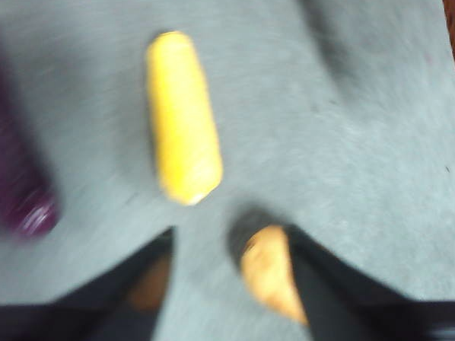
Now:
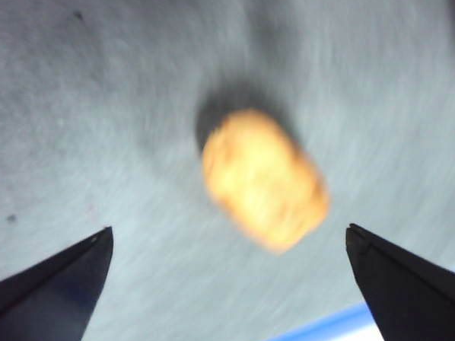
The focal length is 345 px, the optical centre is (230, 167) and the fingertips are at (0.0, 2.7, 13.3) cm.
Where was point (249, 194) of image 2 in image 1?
[289, 287]
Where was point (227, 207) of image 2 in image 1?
[274, 303]
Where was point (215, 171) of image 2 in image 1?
[257, 277]
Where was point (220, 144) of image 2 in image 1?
[254, 257]
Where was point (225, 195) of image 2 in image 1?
[272, 293]
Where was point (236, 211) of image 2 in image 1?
[282, 305]
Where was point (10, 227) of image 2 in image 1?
out of view
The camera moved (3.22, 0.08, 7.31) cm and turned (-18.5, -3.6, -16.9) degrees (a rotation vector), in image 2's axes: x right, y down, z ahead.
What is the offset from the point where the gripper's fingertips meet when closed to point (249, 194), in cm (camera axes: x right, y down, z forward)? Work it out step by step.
Same point in image 1: (289, 287)
Lens distortion: small
With the camera's turn undone = (289, 287) rotated by (18.5, 3.6, 16.9) degrees = (287, 187)
Parallax in x = 287 - 249 = 38 px
Pixels from centre = 287 - 230 = 57 px
Depth = (focal length · move right - pixels from centre · move ahead) / parallax = (345 · 3.22 - 57 · 7.31) / 38 = (1110.9 - 416.67) / 38 = 694.23 / 38 = 18.3 cm
Right of the camera = (x - centre x) · depth / focal length = (249 - 230) · 18.3 / 345 = 1.0 cm
Down from the camera = (y - centre y) · depth / focal length = (194 - 167) · 18.3 / 345 = 1.4 cm
Offset = (right, down, depth) - fingertips = (1.0, 1.4, 18.3) - (0.0, 2.7, 13.3) = (1.0, -1.3, 5.0) cm
Would closing now pinch that exact spot? no
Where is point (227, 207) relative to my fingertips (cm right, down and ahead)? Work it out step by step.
Same point in image 1: (274, 303)
Lens distortion: small
With the camera's turn undone = (274, 303) rotated by (18.5, 3.6, 16.9) degrees = (269, 196)
Parallax in x = 269 - 227 = 42 px
Pixels from centre = 269 - 230 = 39 px
Depth = (focal length · move right - pixels from centre · move ahead) / parallax = (345 · 3.22 - 39 · 7.31) / 42 = (1110.9 - 285.09) / 42 = 825.81 / 42 = 19.7 cm
Right of the camera = (x - centre x) · depth / focal length = (227 - 230) · 19.7 / 345 = -0.2 cm
Down from the camera = (y - centre y) · depth / focal length = (207 - 167) · 19.7 / 345 = 2.3 cm
Offset = (right, down, depth) - fingertips = (-0.2, 2.3, 19.7) - (0.0, 2.7, 13.3) = (-0.2, -0.4, 6.4) cm
Would closing now pinch that exact spot? no
